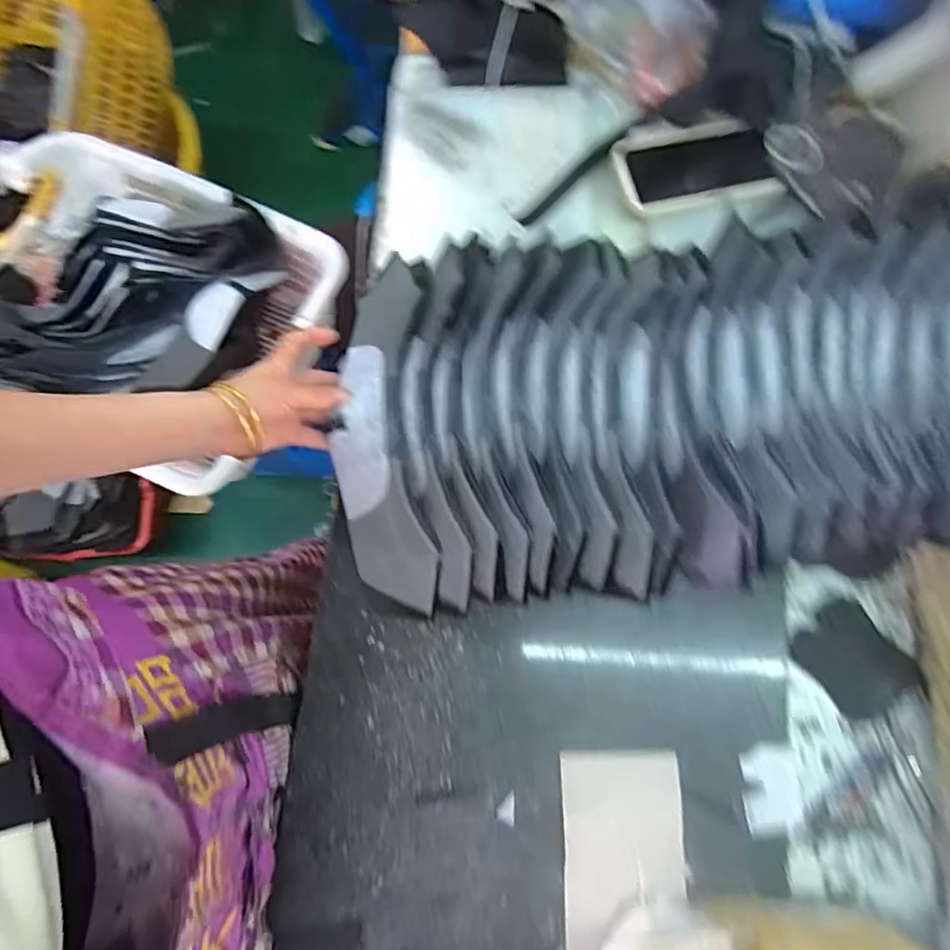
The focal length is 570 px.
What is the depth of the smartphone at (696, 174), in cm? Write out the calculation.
Opposite edges: (616, 180), (765, 153)
True size parallel to the image plane ≈ 14.9 cm
Apparent size = √((765 − 616)² + (180 − 153)²) = 151 px
Depth = focal length × true size / apparent size = 570 × 14.9 / 151 = 56.2 cm
